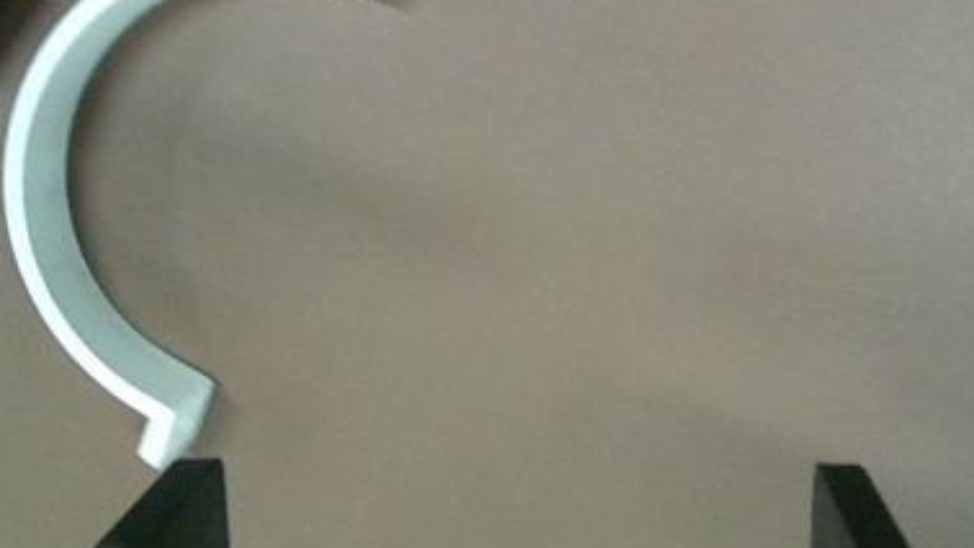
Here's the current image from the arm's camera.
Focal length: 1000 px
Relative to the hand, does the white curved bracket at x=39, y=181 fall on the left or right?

Left, I think.

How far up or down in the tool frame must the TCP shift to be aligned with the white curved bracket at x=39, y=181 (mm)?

The gripper should go 33mm up.

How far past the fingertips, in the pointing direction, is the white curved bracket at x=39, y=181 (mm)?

That'd be 176mm.

